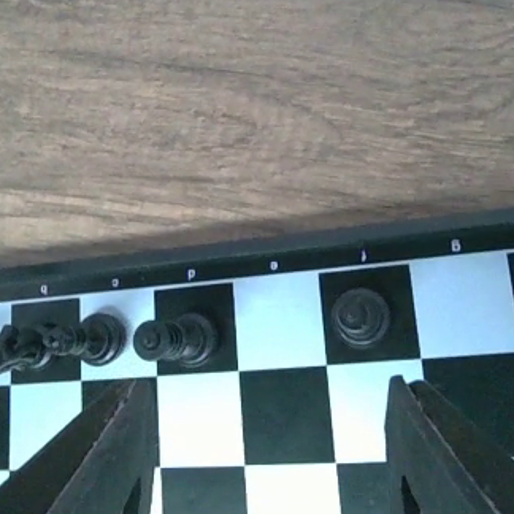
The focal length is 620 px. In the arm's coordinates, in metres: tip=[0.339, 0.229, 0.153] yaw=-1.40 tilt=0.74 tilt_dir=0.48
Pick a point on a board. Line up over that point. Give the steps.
Board: at (270, 487)
Going straight down, the gripper lands at: (364, 386)
Gap right in the image ≈ -0.032 m
Gap up in the image ≈ -0.034 m
Image right, in the arm's axes = (cos(yaw), sin(yaw)) = (cos(-1.40), sin(-1.40)) = (0.170, -0.985)
Image up, in the arm's axes = (-sin(yaw), cos(yaw)) = (0.985, 0.170)
Move = gap right × image right + gap up × image up = -0.032 × (0.170, -0.985) + (-0.034) × (0.985, 0.170) = (-0.039, 0.026) m
Target = tip + move = (0.339, 0.229) + (-0.039, 0.026) = (0.300, 0.255) m
Distance to move = √((-0.039)² + 0.026²) = 0.047 m
Lined up before the move (within 0.02 m)? 0.047 ≥ 0.02, so no
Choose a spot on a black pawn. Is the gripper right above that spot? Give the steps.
Black pawn: at (362, 314)
Going straight down, the gripper lands at: (364, 386)
Gap right in the image ≈ 0.001 m
Gap up in the image ≈ 0.023 m
Image right, in the arm's axes = (cos(yaw), sin(yaw)) = (cos(-1.40), sin(-1.40)) = (0.170, -0.985)
Image up, in the arm's axes = (-sin(yaw), cos(yaw)) = (0.985, 0.170)
Move = gap right × image right + gap up × image up = 0.001 × (0.170, -0.985) + 0.023 × (0.985, 0.170) = (0.023, 0.003) m
Target = tip + move = (0.339, 0.229) + (0.023, 0.003) = (0.362, 0.232) m
Distance to move = √(0.023² + 0.003²) = 0.023 m
Lined up (within 0.02 m)? 0.023 ≥ 0.02, so no
